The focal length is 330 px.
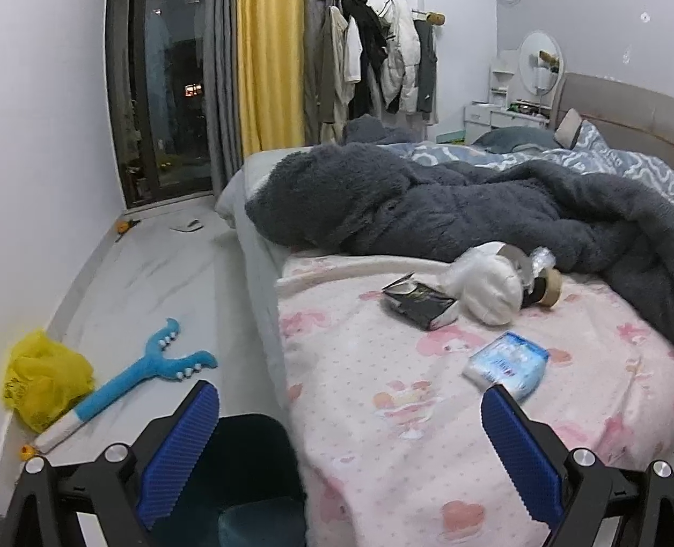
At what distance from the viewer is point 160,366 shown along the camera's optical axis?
82.5cm

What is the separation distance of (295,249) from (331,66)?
162.2cm

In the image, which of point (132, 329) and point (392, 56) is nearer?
point (132, 329)

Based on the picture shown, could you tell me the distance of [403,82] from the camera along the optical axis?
1921 mm

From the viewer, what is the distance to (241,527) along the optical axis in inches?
18.91

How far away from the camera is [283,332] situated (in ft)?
1.238

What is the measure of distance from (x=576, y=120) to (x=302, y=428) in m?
1.991

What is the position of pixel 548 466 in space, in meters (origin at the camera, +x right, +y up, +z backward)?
(0.053, -0.048, -0.060)

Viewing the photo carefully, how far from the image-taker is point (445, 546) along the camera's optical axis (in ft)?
0.481

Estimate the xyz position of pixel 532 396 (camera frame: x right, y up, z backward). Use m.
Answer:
(0.166, -0.103, -0.231)

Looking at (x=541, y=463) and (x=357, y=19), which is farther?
(x=357, y=19)

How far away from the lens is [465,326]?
1.064 feet

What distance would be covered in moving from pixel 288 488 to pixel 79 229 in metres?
1.569

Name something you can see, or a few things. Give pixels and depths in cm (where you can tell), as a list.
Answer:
- blue toy stick (136,380): 79.3 cm
- pack (507,364): 24.5 cm
- dark teal bin (238,495): 51.7 cm
- yellow bag (42,375)

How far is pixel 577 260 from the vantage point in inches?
16.79

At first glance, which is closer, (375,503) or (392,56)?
(375,503)

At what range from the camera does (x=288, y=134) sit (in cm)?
196.5

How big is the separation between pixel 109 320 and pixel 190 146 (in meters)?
1.570
